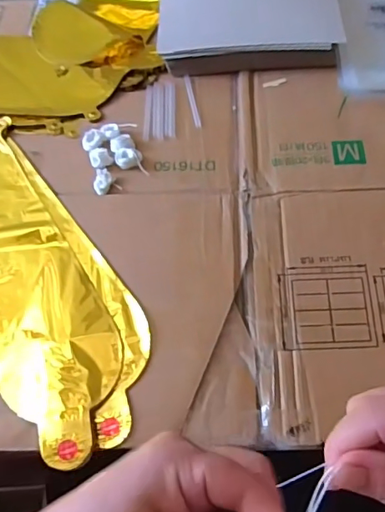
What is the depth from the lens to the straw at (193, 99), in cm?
54.8
